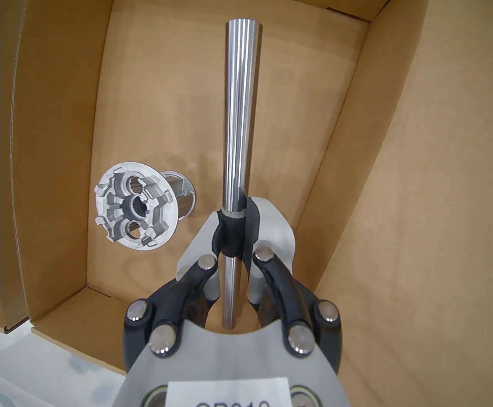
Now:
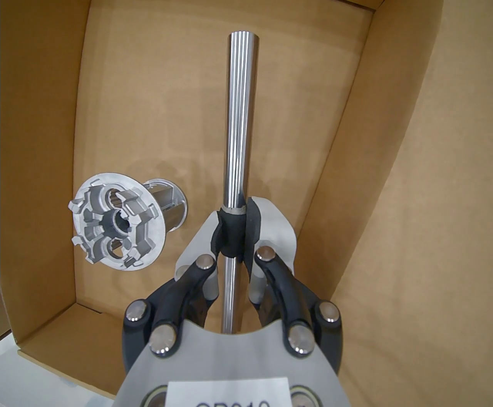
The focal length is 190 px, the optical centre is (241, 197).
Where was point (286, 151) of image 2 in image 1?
[287, 148]
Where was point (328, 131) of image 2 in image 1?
[326, 131]
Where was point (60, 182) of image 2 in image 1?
[79, 172]
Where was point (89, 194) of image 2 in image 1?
[114, 179]
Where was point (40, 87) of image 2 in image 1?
[64, 84]
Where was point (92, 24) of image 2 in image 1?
[112, 27]
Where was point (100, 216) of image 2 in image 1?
[121, 199]
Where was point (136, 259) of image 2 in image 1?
[152, 238]
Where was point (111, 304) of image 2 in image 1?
[120, 288]
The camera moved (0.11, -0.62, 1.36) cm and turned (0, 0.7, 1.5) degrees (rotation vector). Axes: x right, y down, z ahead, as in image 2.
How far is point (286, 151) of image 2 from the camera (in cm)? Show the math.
Match in image 1: (287, 148)
Lens distortion: small
Corrected for the turn = (287, 148) rotated by (0, -0.7, -1.5) degrees = (283, 147)
Shift in y = 147 - 151 = -4 px, too small to triangulate
Estimated depth ~ 13.6 cm
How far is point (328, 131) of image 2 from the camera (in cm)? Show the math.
Match in image 1: (326, 131)
Lens distortion: small
Corrected for the turn = (326, 131) rotated by (0, -0.7, -1.5) degrees = (321, 129)
Shift in x = 321 - 328 = -7 px, too small to triangulate
Estimated depth ~ 13.1 cm
